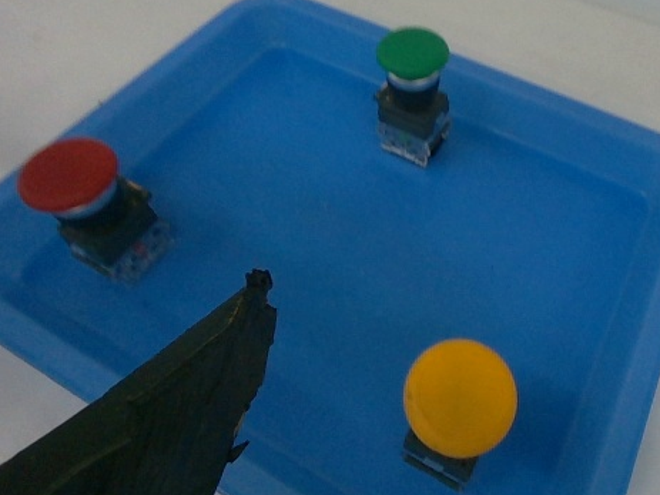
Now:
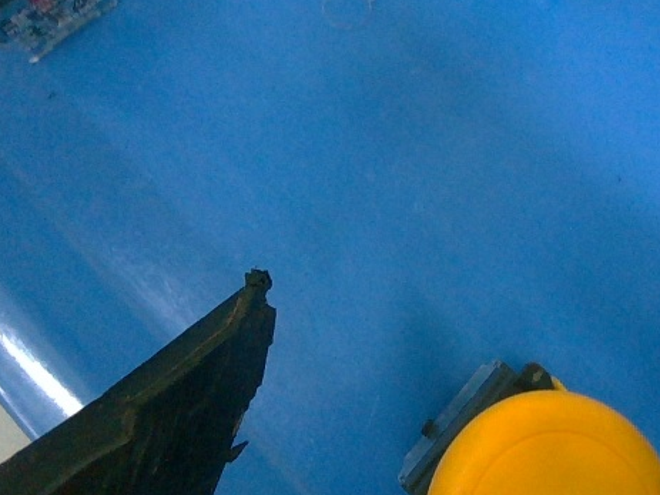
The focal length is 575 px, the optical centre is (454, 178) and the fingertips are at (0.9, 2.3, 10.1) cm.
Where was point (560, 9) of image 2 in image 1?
[437, 182]
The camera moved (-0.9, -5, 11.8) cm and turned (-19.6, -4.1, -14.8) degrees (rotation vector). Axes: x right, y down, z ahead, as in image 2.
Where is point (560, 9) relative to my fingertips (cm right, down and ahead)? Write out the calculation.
In image 1: (437, 182)
Lens distortion: small
Corrected for the turn = (437, 182) rotated by (19.6, 4.1, 14.8) degrees = (504, -19)
Disparity in x = 504 - 560 = -56 px
Pixels from centre = 504 - 454 = 50 px
Depth = (focal length × move right - pixels from centre × move ahead) / disparity = (575 × (-0.9) - 50 × 11.8) / (-56) = (-517.5 - 590) / (-56) = -1107.5 / (-56) = 19.8 cm
Right of the camera = (x - centre x) × depth / focal length = (560 - 454) × 19.8 / 575 = 3.7 cm
Down from the camera = (y - centre y) × depth / focal length = (9 - 178) × 19.8 / 575 = -5.8 cm
Offset = (right, down, depth) - fingertips = (3.7, -5.8, 19.8) - (0.9, 2.3, 10.1) = (2.8, -8.1, 9.7) cm
Would closing now pinch that exact spot? no
